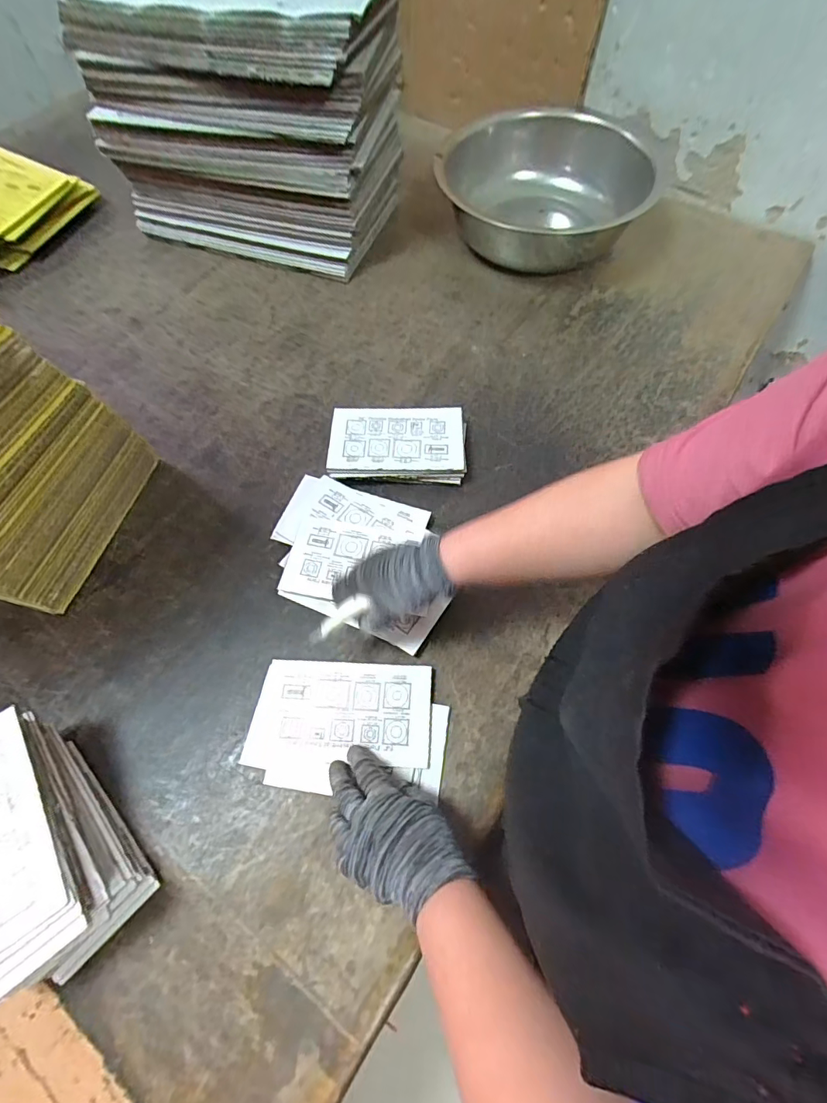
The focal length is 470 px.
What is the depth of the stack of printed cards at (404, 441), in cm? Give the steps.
Endpoints: (327, 447), (465, 447)
Real size ≈ 17.2 cm
Size in pixels = 465 − 327 = 138 px
Depth = focal length × real size ÷ size in pixels = 470 × 17.2 ÷ 138 = 58.6 cm
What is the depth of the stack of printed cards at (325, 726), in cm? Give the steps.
Endpoints: (249, 726), (447, 734)
Real size ≈ 19.5 cm
Size in pixels = √((447 − 249)² + (734 − 726)²) = 198 px
Depth = focal length × real size ÷ size in pixels = 470 × 19.5 ÷ 198 = 46.3 cm
